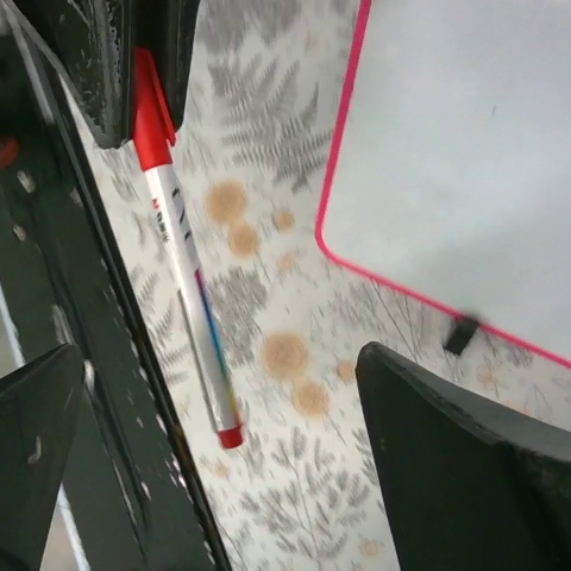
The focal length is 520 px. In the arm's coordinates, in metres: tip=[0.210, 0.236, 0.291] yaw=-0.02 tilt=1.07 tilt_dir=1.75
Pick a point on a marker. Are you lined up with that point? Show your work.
Marker: pixel (152, 121)
Spot straight below the gripper: (342, 367)
Gap right in the image ≈ -0.022 m
Gap up in the image ≈ 0.075 m
Image right, in the arm's axes = (cos(yaw), sin(yaw)) = (cos(-0.02), sin(-0.02)) = (1.000, -0.020)
Image up, in the arm's axes = (-sin(yaw), cos(yaw)) = (0.020, 1.000)
Move = gap right × image right + gap up × image up = -0.022 × (1.000, -0.020) + 0.075 × (0.020, 1.000) = (-0.020, 0.075) m
Goal = tip + move = (0.210, 0.236) + (-0.020, 0.075) = (0.190, 0.311) m
Length of the move = √((-0.020)² + 0.075²) = 0.078 m
Lined up (within 0.02 m)? 0.078 ≥ 0.02, so no
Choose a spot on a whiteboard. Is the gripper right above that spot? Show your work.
Whiteboard: pixel (524, 189)
Spot straight below the gripper: (342, 367)
Gap right in the image ≈ 0.119 m
Gap up in the image ≈ 0.099 m
Image right, in the arm's axes = (cos(yaw), sin(yaw)) = (cos(-0.02), sin(-0.02)) = (1.000, -0.020)
Image up, in the arm's axes = (-sin(yaw), cos(yaw)) = (0.020, 1.000)
Move = gap right × image right + gap up × image up = 0.119 × (1.000, -0.020) + 0.099 × (0.020, 1.000) = (0.121, 0.097) m
Goal = tip + move = (0.210, 0.236) + (0.121, 0.097) = (0.331, 0.333) m
Length of the move = √(0.121² + 0.097²) = 0.155 m
Lined up (within 0.02 m)? 0.155 ≥ 0.02, so no
